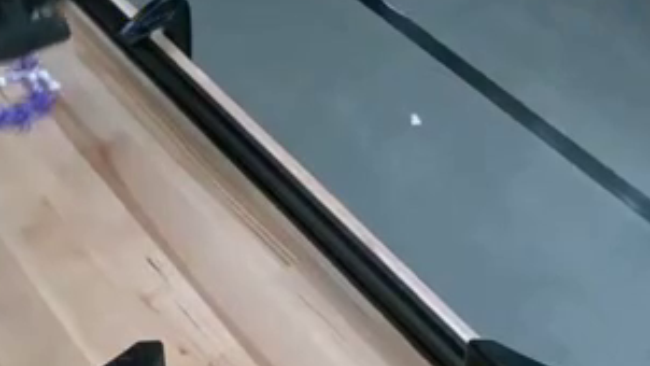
The estimated depth of the surface at (22, 128) from the camera is 0.55 m.
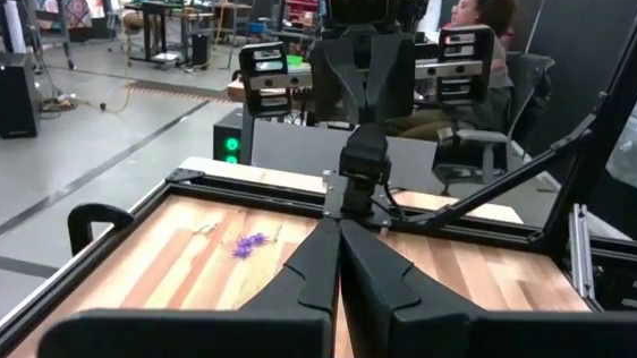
The estimated depth of the surface at (149, 112) from the camera is 3.81 m.
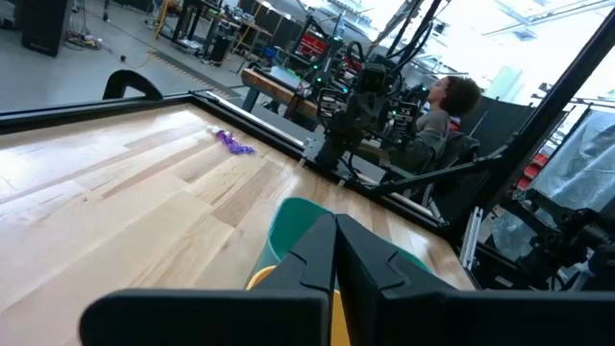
The estimated depth of the surface at (469, 25) from the camera is 4.57 m.
